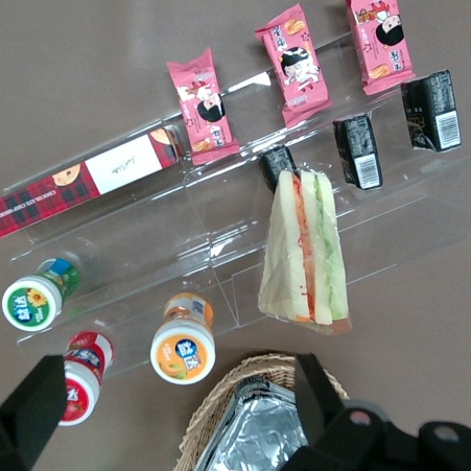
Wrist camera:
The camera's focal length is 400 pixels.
> left/right + up/down from the gripper axis to the black packet seen at x=428, y=97
Right: 0.216 m, then up: 0.140 m.
> Determine the left-right offset of the sandwich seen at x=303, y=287 from the fingertips.
Right: 0.082 m.
> tcp to the black packet seen at x=428, y=97 along the approach axis, how far
0.244 m.
